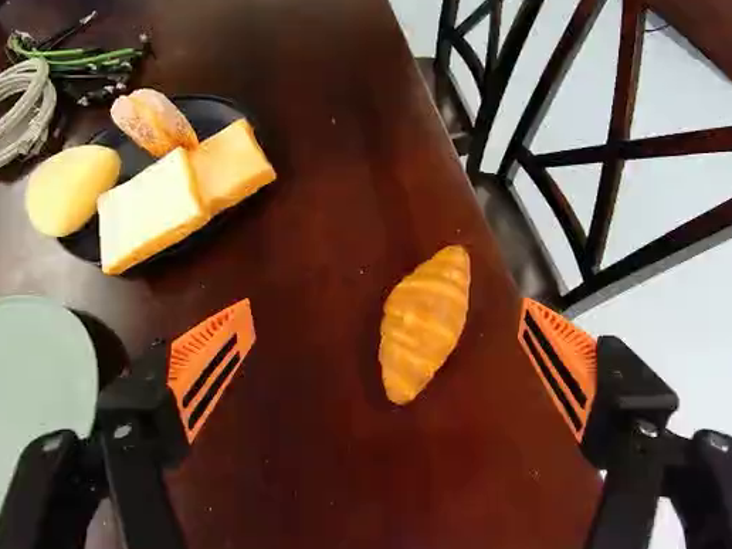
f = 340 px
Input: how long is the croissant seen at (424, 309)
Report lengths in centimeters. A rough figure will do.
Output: 12 centimeters
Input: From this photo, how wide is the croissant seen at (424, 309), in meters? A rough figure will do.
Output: 0.06 meters
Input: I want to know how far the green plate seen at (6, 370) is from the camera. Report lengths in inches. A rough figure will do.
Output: 12 inches
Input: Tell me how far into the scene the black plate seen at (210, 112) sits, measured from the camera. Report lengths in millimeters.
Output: 450 millimeters
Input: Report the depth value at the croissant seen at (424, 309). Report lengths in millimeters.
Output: 270 millimeters
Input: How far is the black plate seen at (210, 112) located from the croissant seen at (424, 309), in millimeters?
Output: 393 millimeters
